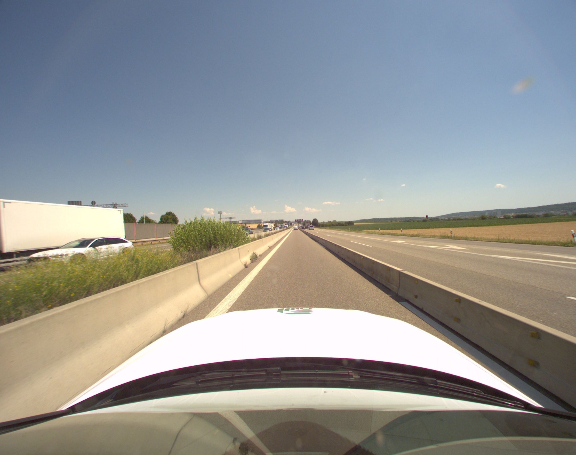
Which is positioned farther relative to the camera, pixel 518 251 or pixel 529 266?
pixel 518 251

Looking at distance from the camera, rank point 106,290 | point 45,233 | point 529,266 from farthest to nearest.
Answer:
point 45,233 → point 529,266 → point 106,290

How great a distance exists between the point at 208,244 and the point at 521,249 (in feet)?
58.9

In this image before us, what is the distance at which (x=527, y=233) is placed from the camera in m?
42.3

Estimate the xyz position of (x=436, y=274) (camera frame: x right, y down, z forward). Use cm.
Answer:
(453, 149, 675)

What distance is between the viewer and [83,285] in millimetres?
2822

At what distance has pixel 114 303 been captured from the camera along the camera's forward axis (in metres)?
2.57

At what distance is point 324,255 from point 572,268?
893 cm

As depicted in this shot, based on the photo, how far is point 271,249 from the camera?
1567 cm

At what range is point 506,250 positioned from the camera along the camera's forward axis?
13.0 meters

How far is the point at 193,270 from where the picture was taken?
15.3 ft

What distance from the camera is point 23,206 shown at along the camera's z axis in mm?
11243

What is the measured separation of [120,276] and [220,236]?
6.03 metres

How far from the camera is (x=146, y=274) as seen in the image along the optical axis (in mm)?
3656

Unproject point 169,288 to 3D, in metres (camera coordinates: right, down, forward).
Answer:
(-2.12, 1.06, 3.71)

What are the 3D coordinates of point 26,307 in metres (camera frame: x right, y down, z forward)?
(-3.00, 0.91, 2.44)

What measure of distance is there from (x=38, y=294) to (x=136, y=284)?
0.97 m

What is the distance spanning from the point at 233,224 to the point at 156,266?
638 cm

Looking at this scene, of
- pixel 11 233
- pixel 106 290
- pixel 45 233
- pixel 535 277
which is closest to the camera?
pixel 106 290

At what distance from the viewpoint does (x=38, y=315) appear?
187cm

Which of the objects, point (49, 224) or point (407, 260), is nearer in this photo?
point (407, 260)

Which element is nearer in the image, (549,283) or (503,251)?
(549,283)

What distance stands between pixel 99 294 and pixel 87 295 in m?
0.28
